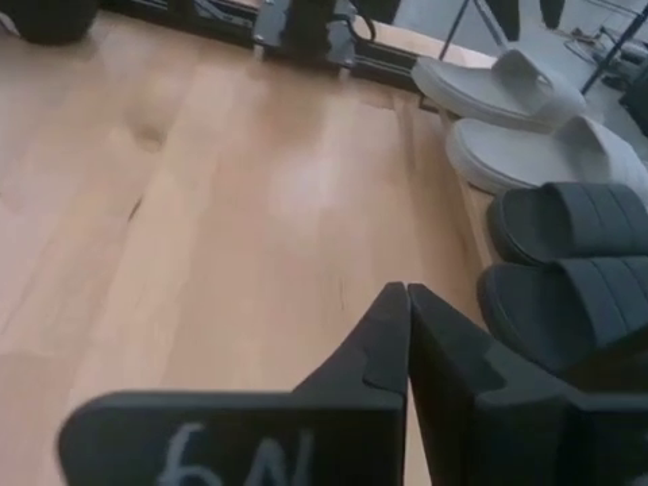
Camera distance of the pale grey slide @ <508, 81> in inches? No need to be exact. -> 19 inches
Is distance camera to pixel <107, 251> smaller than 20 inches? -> yes
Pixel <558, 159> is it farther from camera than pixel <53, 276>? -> yes
